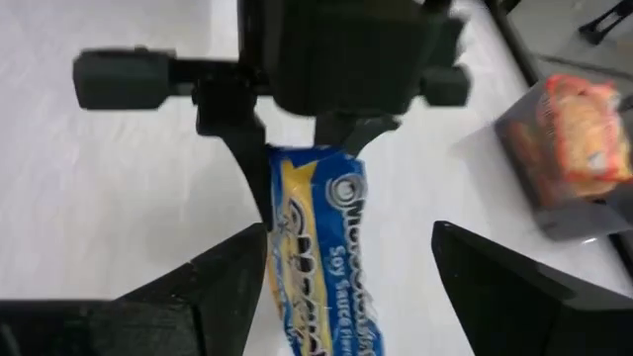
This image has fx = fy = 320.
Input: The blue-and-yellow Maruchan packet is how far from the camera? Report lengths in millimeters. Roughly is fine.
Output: 121
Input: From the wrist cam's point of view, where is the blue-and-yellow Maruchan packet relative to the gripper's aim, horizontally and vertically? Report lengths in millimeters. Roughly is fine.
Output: 10 left, 10 up
